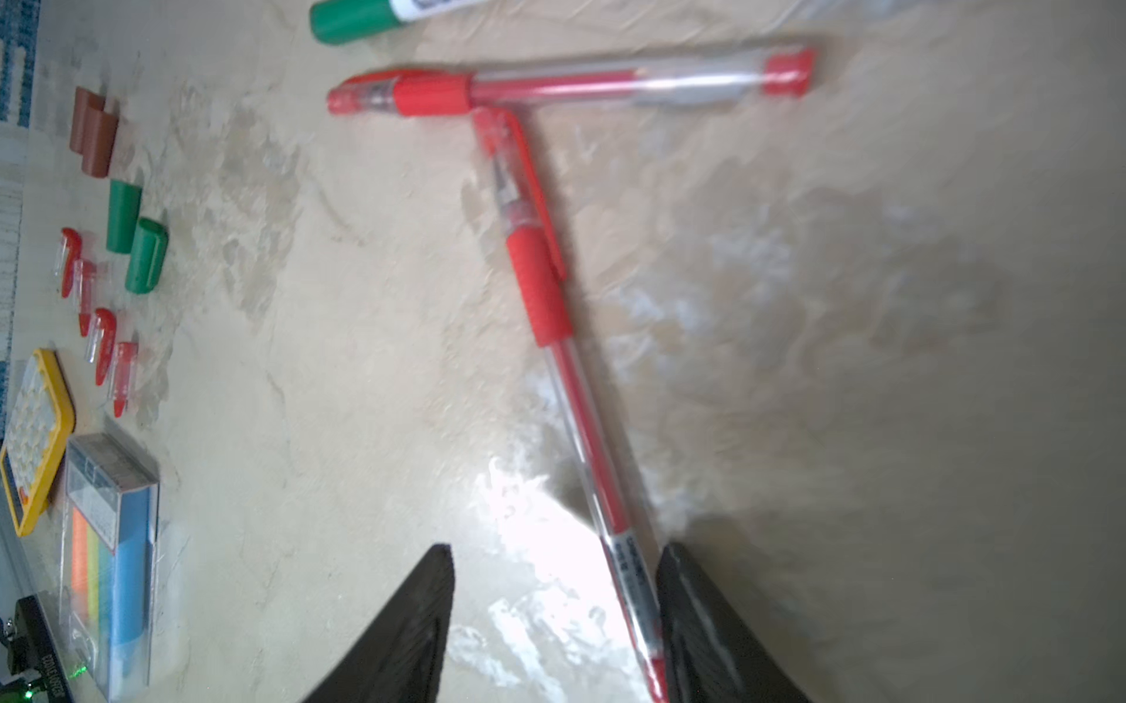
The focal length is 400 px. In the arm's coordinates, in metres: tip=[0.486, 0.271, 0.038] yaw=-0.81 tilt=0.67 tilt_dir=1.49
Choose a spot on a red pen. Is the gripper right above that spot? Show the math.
Red pen: pixel (705, 77)
Where the gripper would land: (581, 541)
Offset right in the picture ≈ 0.035 m
Offset up in the picture ≈ 0.106 m
Picture right, in the arm's axes = (cos(yaw), sin(yaw)) = (cos(-0.81), sin(-0.81)) = (0.689, -0.724)
Picture up, in the arm's axes = (-sin(yaw), cos(yaw)) = (0.724, 0.689)
Move = offset right × picture right + offset up × picture up = 0.035 × (0.689, -0.724) + 0.106 × (0.724, 0.689) = (0.101, 0.048) m
Target = tip + move = (0.486, 0.271) + (0.101, 0.048) = (0.587, 0.319) m
Length of the move = √(0.101² + 0.048²) = 0.112 m
Lined up (within 0.02 m)? 0.112 ≥ 0.02, so no
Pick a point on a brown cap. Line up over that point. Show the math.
Brown cap: pixel (99, 125)
Where the gripper would land: (581, 541)
Offset right in the picture ≈ -0.325 m
Offset up in the picture ≈ 0.185 m
Picture right, in the arm's axes = (cos(yaw), sin(yaw)) = (cos(-0.81), sin(-0.81)) = (0.689, -0.724)
Picture up, in the arm's axes = (-sin(yaw), cos(yaw)) = (0.724, 0.689)
Move = offset right × picture right + offset up × picture up = -0.325 × (0.689, -0.724) + 0.185 × (0.724, 0.689) = (-0.090, 0.363) m
Target = tip + move = (0.486, 0.271) + (-0.090, 0.363) = (0.396, 0.634) m
Length of the move = √((-0.090)² + 0.363²) = 0.374 m
Lined up before moving (within 0.02 m)? 0.374 ≥ 0.02, so no
